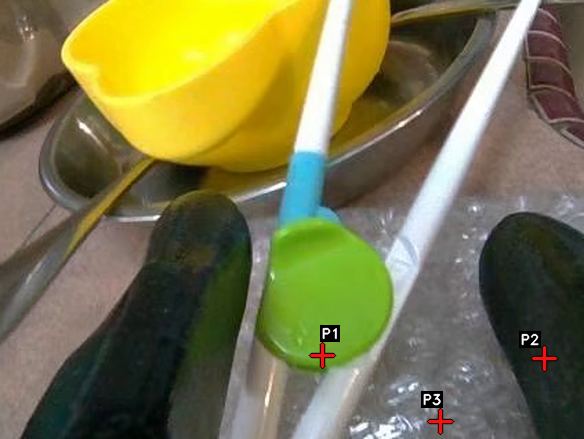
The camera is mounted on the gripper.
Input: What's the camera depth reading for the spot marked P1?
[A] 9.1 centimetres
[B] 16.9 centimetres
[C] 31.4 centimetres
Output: A
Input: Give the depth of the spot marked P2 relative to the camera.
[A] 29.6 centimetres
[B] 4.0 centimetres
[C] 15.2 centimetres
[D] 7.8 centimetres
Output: D
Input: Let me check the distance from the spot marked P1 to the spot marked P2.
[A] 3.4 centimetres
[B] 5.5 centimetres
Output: A
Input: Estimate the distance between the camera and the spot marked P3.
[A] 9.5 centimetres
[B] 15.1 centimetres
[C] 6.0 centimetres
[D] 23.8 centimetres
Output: A
